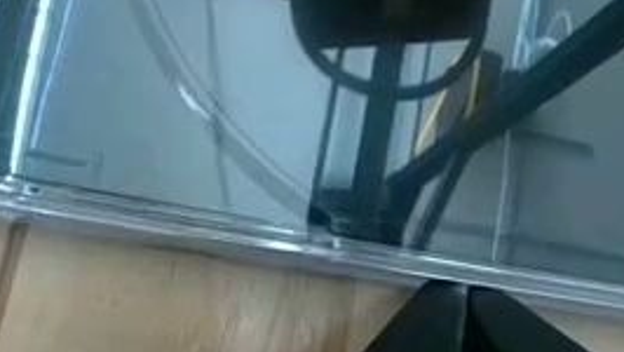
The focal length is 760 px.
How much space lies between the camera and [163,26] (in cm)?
12.0

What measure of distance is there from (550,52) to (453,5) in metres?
0.019

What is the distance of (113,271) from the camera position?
10.8cm

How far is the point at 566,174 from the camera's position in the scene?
4.93 inches

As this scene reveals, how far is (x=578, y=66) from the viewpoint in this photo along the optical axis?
131mm

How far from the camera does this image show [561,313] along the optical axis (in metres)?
0.116

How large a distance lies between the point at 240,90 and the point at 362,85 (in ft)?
0.064

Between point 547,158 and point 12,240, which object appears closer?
point 12,240

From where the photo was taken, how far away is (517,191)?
0.402 ft

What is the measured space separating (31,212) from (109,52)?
2.7cm

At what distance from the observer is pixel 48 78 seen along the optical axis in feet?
0.372

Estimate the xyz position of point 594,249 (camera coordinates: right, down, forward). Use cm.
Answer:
(4.7, 1.2, 12.1)

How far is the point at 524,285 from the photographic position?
116 mm

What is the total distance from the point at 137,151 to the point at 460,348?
0.056 metres

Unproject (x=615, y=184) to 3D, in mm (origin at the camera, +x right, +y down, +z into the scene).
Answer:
(52, 1, 126)

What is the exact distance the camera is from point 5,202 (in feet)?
0.345

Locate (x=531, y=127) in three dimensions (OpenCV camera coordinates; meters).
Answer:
(0.038, -0.008, 0.127)

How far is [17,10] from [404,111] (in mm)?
60
